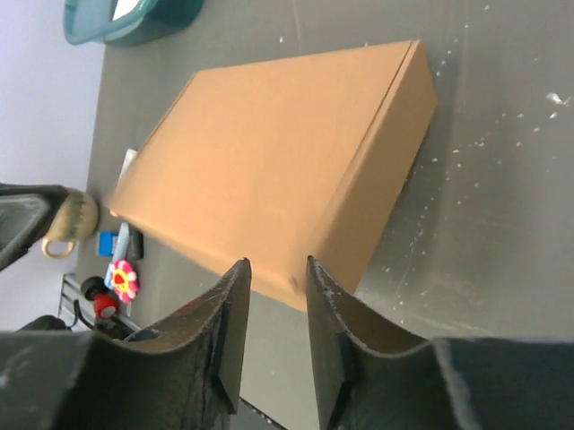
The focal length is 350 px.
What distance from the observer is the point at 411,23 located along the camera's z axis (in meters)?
0.290

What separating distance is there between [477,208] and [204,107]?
245mm

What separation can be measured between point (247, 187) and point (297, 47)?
21.3 cm

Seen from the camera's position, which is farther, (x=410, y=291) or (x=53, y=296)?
(x=53, y=296)

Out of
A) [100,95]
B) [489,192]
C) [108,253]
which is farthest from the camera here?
[100,95]

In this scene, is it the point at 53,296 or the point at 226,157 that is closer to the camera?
the point at 226,157

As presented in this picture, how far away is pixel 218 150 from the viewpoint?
11.00 inches

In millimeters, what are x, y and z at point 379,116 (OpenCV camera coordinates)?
(55, -60, 206)

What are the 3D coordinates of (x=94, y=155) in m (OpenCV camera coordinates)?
(-0.395, -0.129, 0.717)

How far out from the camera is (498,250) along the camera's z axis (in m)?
0.238

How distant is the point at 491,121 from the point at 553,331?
143 mm

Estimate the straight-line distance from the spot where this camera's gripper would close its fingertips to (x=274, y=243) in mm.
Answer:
51

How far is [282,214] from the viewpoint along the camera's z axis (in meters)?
0.206

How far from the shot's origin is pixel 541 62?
229mm

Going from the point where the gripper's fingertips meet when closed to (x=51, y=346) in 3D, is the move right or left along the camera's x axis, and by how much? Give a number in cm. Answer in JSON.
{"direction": "left", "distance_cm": 1.8}

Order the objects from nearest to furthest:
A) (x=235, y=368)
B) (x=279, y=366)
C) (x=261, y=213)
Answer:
1. (x=235, y=368)
2. (x=261, y=213)
3. (x=279, y=366)

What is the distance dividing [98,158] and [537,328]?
0.747 meters

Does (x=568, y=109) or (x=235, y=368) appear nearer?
(x=235, y=368)

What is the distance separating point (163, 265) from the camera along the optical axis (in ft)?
1.687

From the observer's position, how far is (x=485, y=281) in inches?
9.49

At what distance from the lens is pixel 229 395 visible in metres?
0.084

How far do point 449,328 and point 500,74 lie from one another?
0.184 metres

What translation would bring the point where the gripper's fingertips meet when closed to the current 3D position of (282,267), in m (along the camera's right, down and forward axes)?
(0.002, 0.006, 0.041)

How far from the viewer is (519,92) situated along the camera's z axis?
23.6 centimetres

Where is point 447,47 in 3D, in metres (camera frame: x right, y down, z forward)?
(0.124, -0.132, 0.270)

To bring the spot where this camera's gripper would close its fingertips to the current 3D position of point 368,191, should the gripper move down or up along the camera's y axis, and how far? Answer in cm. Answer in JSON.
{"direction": "up", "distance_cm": 3.6}

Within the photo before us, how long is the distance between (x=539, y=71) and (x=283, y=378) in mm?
332
